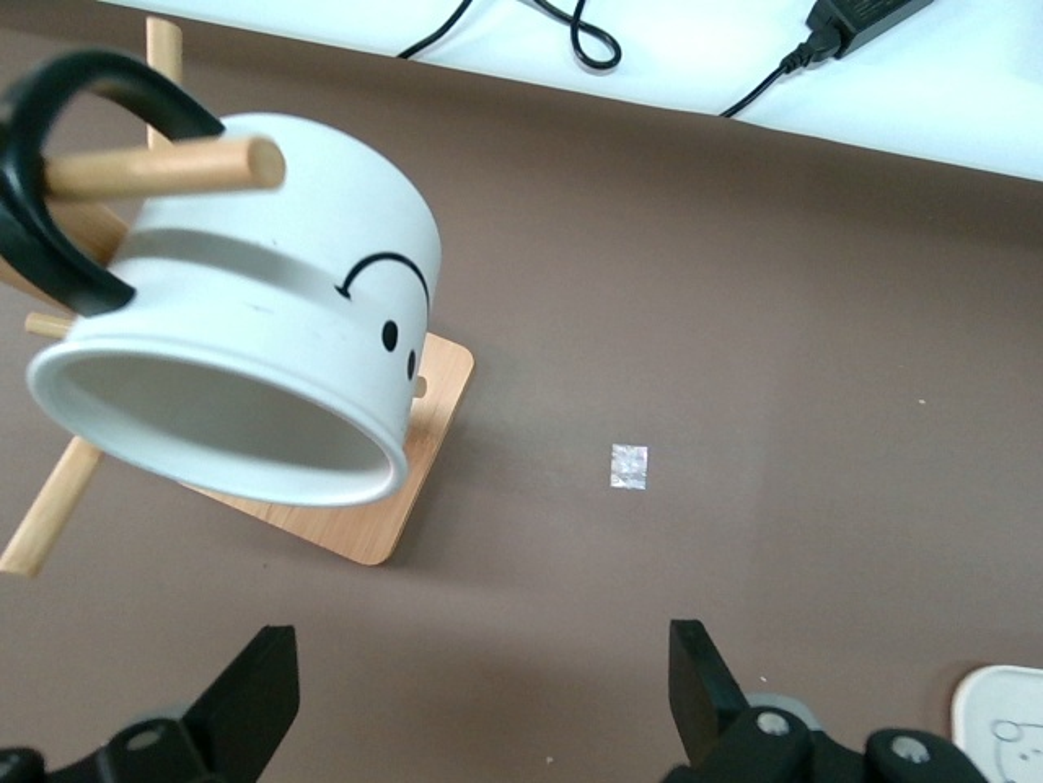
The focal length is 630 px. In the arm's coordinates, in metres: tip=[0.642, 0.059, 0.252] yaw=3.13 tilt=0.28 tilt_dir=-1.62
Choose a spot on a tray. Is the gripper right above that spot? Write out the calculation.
Tray: at (1003, 710)
Spot straight below the gripper: (509, 568)
Gap right in the picture ≈ 0.316 m
Gap up in the picture ≈ -0.096 m
Picture right, in the arm's axes = (cos(yaw), sin(yaw)) = (cos(3.13), sin(3.13)) = (-1.000, 0.012)
Picture up, in the arm's axes = (-sin(yaw), cos(yaw)) = (-0.012, -1.000)
Move = gap right × picture right + gap up × picture up = 0.316 × (-1.000, 0.012) + (-0.096) × (-0.012, -1.000) = (-0.315, 0.100) m
New position = tip + move = (0.642, 0.059) + (-0.315, 0.100) = (0.327, 0.159) m
Length of the move = √((-0.315)² + 0.100²) = 0.330 m
Lined up (within 0.02 m)? 0.330 ≥ 0.02, so no
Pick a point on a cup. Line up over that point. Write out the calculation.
Cup: at (245, 327)
Spot straight below the gripper: (509, 568)
Gap right in the picture ≈ -0.052 m
Gap up in the picture ≈ 0.073 m
Picture right, in the arm's axes = (cos(yaw), sin(yaw)) = (cos(3.13), sin(3.13)) = (-1.000, 0.012)
Picture up, in the arm's axes = (-sin(yaw), cos(yaw)) = (-0.012, -1.000)
Move = gap right × picture right + gap up × picture up = -0.052 × (-1.000, 0.012) + 0.073 × (-0.012, -1.000) = (0.051, -0.074) m
New position = tip + move = (0.642, 0.059) + (0.051, -0.074) = (0.693, -0.015) m
Length of the move = √(0.051² + (-0.074)²) = 0.090 m
Lined up already (within 0.02 m)? 0.090 ≥ 0.02, so no
